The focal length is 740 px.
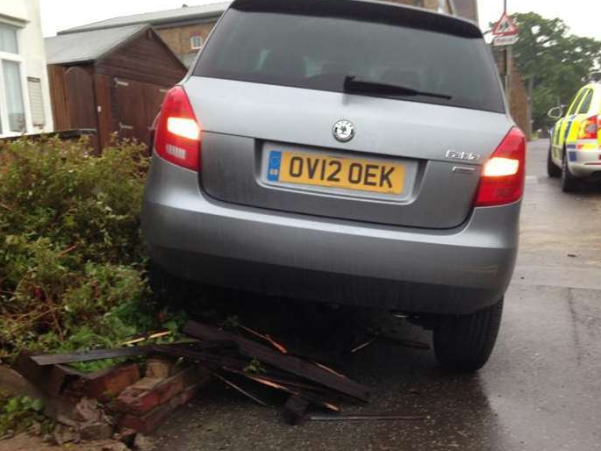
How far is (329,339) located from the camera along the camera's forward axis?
3.98 m

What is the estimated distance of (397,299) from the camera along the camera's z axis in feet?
9.87

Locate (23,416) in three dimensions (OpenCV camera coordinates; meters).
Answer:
(-1.12, 0.77, 2.99)

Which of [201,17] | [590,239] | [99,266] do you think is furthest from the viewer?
[201,17]

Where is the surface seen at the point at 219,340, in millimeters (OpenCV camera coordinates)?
(-363, 515, 3331)

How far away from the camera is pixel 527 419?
3.26m

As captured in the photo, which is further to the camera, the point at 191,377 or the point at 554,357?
the point at 554,357

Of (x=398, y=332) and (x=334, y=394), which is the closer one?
(x=334, y=394)

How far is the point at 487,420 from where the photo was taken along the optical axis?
3254 millimetres

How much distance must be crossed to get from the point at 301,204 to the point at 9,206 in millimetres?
1712

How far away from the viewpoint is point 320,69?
3.27 meters

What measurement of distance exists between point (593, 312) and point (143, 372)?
3.21 metres

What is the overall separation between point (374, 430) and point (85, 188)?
6.63ft

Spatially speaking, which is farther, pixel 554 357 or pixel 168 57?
pixel 168 57

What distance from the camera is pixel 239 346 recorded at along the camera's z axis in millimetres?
3327

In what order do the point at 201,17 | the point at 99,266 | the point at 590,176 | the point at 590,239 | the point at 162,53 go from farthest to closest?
the point at 201,17
the point at 162,53
the point at 590,176
the point at 590,239
the point at 99,266

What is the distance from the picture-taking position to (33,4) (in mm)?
14785

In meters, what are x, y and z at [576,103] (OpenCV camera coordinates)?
(4.16, -1.84, 11.06)

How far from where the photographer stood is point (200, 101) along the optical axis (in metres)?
3.11

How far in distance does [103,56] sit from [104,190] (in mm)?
13749

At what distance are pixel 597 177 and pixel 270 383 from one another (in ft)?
26.9

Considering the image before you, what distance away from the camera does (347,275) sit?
2962mm

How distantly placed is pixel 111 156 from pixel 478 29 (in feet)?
6.93
